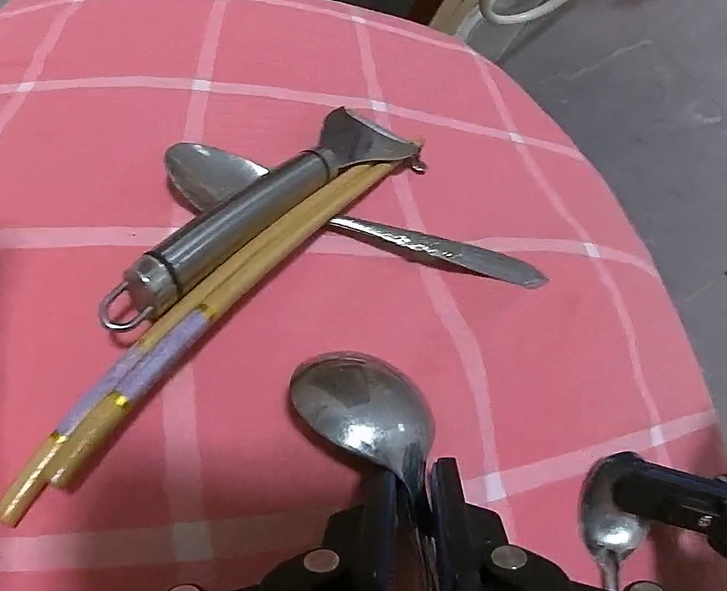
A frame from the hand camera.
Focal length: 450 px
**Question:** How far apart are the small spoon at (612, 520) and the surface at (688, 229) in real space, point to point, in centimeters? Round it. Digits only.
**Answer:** 56

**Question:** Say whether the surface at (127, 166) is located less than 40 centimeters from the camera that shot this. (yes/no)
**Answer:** yes

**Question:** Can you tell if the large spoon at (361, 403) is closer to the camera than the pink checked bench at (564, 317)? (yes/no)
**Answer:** yes

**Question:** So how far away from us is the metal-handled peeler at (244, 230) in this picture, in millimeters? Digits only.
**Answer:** 152

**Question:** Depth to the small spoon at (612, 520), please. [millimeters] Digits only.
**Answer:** 141

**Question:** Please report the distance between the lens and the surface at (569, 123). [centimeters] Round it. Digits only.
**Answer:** 69

